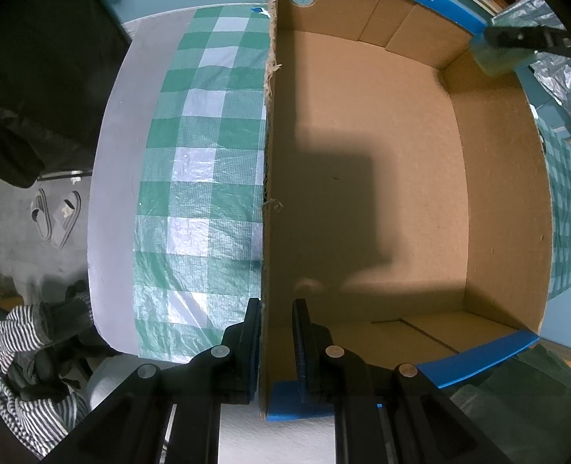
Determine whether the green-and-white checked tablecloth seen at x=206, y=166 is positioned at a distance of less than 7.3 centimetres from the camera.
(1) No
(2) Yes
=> 1
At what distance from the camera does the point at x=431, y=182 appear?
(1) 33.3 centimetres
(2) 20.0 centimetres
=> 2
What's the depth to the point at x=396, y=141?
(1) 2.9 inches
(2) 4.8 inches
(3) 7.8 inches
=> 3
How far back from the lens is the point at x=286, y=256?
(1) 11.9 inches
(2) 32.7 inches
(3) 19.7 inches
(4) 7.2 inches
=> 4
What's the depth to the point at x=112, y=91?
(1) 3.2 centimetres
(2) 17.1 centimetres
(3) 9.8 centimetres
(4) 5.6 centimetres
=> 2
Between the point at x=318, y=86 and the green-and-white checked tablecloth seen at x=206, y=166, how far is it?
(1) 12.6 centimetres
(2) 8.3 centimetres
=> 1
